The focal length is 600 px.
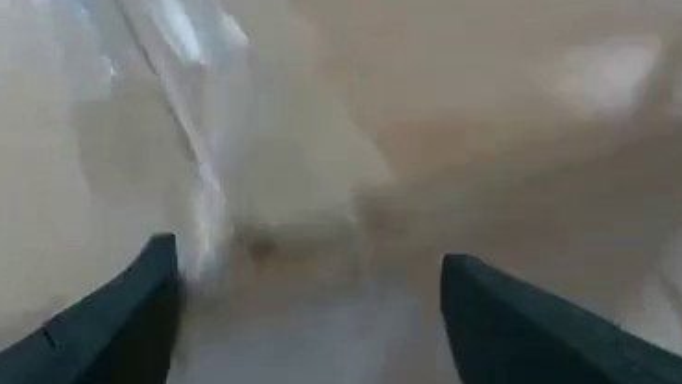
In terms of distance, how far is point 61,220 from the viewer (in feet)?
0.475

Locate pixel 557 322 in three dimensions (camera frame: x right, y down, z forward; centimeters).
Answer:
(2.7, 1.7, 8.1)

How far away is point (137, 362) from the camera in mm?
72

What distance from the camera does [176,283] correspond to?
0.094 m

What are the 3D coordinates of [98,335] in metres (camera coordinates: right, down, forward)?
(-0.029, 0.017, 0.069)

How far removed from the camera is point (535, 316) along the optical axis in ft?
0.271

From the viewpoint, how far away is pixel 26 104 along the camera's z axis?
171 mm

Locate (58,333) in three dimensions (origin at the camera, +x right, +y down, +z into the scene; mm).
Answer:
(-34, 17, 68)

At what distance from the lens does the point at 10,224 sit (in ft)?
0.471

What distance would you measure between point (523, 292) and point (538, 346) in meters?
0.012

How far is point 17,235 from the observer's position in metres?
0.142

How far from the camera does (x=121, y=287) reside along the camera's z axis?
0.277ft

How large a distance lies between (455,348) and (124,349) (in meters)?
0.057

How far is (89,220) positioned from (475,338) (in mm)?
98

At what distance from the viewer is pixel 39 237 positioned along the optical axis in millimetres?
142
